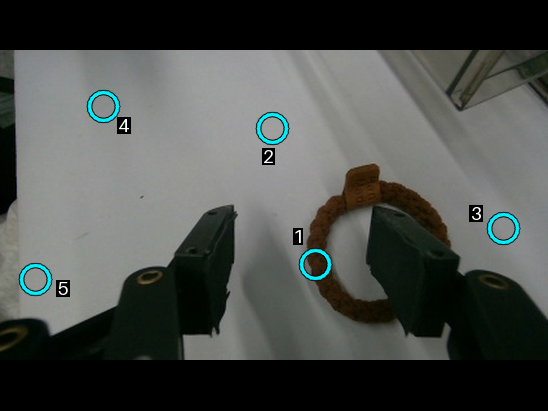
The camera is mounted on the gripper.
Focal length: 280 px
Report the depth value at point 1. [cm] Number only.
10.6
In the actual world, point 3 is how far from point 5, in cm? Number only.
19.7
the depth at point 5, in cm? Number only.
12.4
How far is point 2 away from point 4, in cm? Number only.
9.5
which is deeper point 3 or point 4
point 4
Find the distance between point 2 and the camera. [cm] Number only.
13.4
